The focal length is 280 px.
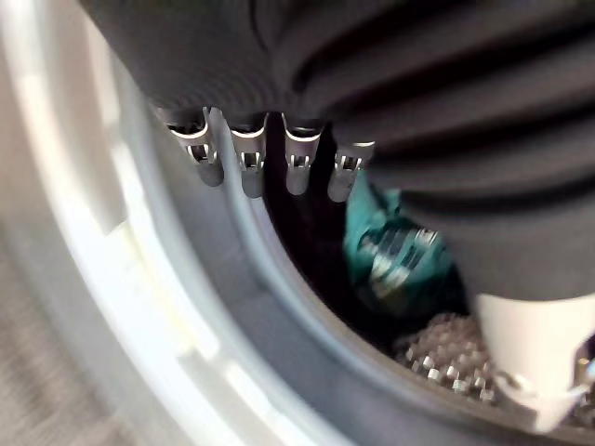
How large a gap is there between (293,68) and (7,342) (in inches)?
8.81

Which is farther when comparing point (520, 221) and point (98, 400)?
point (98, 400)

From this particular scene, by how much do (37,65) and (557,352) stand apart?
0.203m

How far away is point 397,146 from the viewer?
2.85 inches

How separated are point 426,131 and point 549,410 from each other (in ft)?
0.373

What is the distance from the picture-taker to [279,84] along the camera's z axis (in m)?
0.069

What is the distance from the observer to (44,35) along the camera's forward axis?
97 mm

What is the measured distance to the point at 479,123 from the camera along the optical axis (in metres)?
0.070

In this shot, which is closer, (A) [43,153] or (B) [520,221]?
(B) [520,221]

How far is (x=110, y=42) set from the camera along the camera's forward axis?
6.5 centimetres

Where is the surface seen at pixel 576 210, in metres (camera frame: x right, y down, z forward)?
(0.069, -0.005, 0.070)

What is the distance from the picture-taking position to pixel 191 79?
0.071 m

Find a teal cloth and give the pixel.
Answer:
(394, 245)

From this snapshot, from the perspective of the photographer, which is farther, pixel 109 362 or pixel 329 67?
pixel 109 362

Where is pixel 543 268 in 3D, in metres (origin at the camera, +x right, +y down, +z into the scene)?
(0.061, 0.009, 0.072)

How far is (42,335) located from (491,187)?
0.234 meters

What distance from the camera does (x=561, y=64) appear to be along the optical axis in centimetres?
5.2

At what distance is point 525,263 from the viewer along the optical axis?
7.3cm
